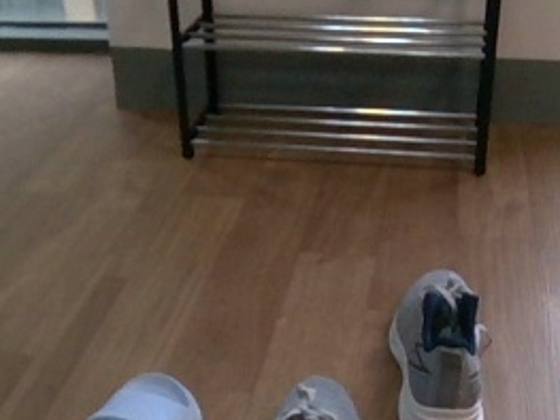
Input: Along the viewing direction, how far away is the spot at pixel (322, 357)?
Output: Somewhere near 97.7 centimetres.
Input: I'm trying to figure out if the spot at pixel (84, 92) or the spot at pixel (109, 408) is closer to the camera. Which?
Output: The spot at pixel (109, 408), by the look of it.
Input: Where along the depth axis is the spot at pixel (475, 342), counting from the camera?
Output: It's roughly 83.4 centimetres from the lens.
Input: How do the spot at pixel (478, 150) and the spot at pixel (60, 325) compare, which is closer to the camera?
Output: The spot at pixel (60, 325), I think.
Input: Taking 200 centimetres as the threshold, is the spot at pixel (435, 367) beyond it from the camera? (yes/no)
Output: no
